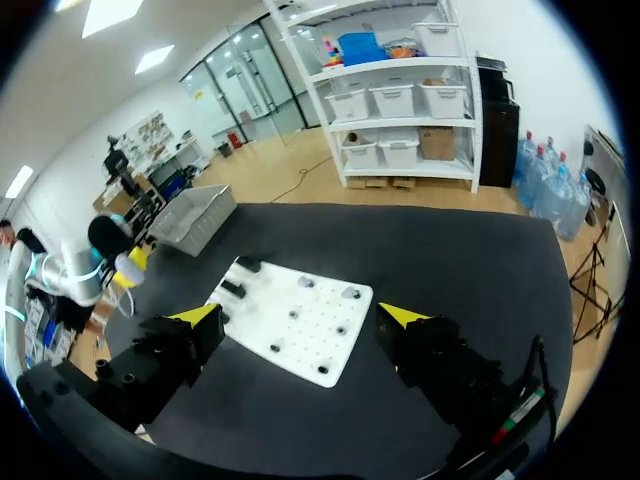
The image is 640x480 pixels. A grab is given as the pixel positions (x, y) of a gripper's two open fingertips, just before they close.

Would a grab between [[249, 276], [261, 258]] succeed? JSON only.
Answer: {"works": true}

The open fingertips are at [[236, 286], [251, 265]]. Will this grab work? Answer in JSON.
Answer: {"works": false, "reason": "finger_hits_object"}

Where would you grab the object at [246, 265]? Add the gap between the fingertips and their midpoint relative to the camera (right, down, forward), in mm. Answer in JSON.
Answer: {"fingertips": [[246, 276], [256, 257]], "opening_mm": 46, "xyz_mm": [-111, 66, 409]}

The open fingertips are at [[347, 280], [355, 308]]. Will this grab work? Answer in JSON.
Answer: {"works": true}

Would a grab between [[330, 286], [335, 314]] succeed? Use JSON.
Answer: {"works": false, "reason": "misses"}

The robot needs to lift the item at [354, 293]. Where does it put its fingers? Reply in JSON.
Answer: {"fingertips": [[341, 280], [359, 308]]}

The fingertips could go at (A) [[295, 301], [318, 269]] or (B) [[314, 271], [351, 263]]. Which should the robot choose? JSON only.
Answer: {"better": "A", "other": "misses"}

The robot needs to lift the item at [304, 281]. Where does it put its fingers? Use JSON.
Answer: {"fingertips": [[289, 289], [326, 280]]}

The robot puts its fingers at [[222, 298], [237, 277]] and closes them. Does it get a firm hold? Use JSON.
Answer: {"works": true}

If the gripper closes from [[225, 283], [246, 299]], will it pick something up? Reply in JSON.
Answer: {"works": true}

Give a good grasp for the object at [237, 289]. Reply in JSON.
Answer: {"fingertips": [[229, 299], [242, 280]]}

